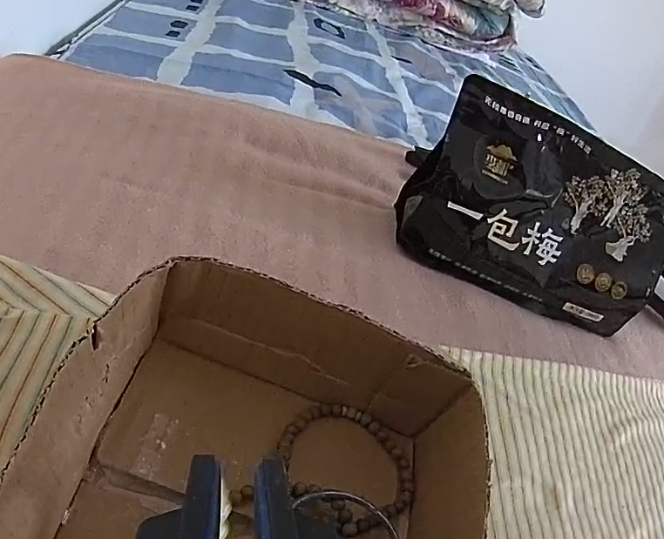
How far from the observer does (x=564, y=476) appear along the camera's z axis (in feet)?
1.028

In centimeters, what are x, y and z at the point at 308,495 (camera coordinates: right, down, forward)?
(-0.8, 10.1, 22.7)

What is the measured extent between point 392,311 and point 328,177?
0.155 metres

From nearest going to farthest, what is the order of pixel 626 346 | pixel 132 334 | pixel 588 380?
pixel 132 334 < pixel 588 380 < pixel 626 346

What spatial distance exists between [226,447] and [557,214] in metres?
0.315

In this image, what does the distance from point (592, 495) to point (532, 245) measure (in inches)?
7.67

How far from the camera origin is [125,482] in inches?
8.13

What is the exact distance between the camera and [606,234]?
1.358 feet

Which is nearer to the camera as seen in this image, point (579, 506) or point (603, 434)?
point (579, 506)

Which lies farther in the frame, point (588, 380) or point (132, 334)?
point (588, 380)

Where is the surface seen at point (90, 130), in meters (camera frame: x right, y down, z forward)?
(-0.191, -0.119, 0.397)

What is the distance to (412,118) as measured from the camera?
678mm

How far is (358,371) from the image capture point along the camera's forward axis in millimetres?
265

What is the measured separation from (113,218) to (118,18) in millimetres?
498

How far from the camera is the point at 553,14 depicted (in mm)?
1441

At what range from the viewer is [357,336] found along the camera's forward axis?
0.254 meters

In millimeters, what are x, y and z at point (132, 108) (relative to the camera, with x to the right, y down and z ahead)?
(-170, -147, 439)

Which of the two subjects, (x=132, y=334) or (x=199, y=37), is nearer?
(x=132, y=334)

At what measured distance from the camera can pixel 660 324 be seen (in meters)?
0.528

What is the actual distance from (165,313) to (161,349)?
20 mm

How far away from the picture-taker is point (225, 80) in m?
0.577

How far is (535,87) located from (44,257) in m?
1.199

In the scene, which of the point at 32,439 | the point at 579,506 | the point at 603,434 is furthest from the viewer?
the point at 603,434
